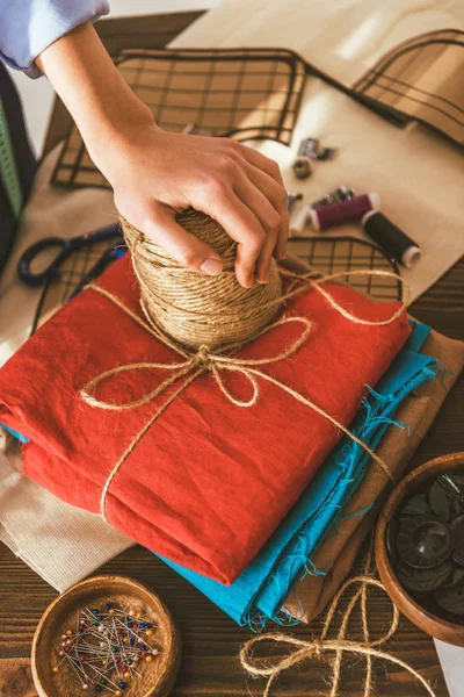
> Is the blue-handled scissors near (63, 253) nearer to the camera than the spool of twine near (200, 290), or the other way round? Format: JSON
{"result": "spool of twine"}
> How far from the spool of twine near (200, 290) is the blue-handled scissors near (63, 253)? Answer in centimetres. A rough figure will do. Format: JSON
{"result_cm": 25}
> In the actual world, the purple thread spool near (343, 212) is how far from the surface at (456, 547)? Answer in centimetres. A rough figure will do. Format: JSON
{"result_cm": 33}
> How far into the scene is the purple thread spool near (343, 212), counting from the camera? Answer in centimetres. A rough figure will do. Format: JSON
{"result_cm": 93}
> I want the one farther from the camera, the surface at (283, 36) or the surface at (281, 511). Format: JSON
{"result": "surface at (283, 36)"}
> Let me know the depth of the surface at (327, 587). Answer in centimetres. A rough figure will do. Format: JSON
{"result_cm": 76}
